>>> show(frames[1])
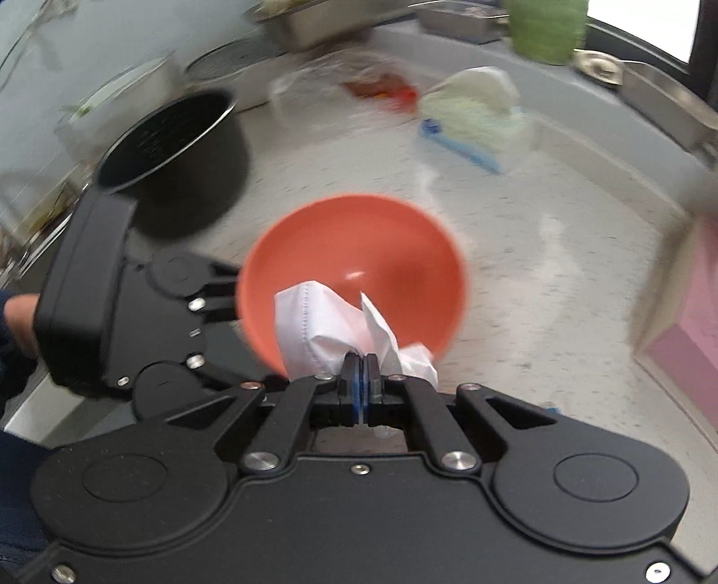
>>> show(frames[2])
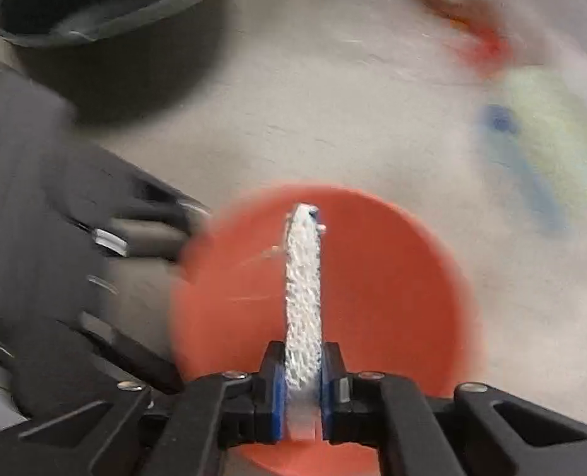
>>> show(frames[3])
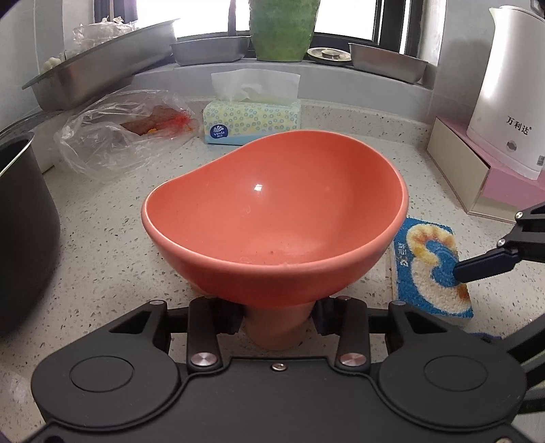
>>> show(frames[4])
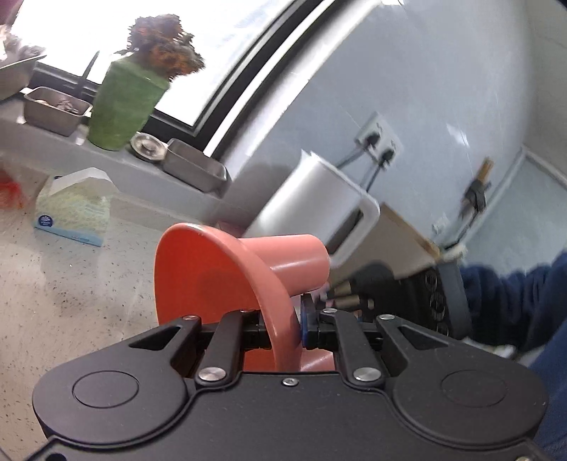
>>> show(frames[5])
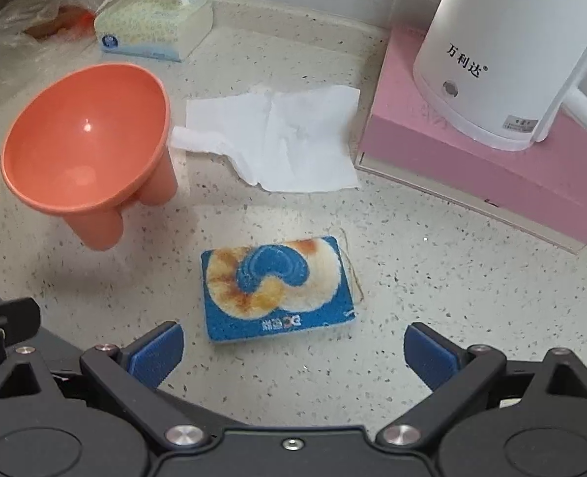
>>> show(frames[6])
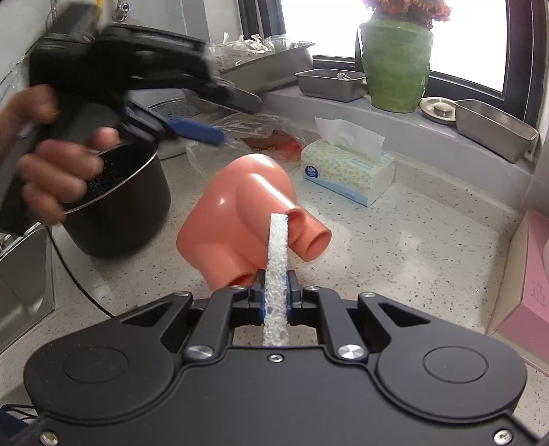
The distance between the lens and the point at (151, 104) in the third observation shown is 14in.
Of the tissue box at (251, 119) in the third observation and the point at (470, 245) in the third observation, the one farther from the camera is the tissue box at (251, 119) in the third observation.
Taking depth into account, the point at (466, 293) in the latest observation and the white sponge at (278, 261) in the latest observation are 10in apart.
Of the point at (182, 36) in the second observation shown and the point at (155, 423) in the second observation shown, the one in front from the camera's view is the point at (155, 423) in the second observation shown.
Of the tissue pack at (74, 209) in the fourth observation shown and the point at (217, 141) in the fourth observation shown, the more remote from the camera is the point at (217, 141) in the fourth observation shown.
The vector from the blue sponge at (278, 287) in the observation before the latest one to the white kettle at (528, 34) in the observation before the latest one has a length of 10in.
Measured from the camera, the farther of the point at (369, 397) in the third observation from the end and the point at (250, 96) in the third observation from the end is the point at (250, 96) in the third observation from the end.
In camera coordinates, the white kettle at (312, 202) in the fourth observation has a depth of 18in.
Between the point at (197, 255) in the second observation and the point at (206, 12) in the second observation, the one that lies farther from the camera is the point at (206, 12) in the second observation.
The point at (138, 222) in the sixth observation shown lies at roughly 13in from the camera.
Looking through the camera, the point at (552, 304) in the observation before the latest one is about 11in away.
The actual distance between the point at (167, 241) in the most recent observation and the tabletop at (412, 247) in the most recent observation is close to 13in.
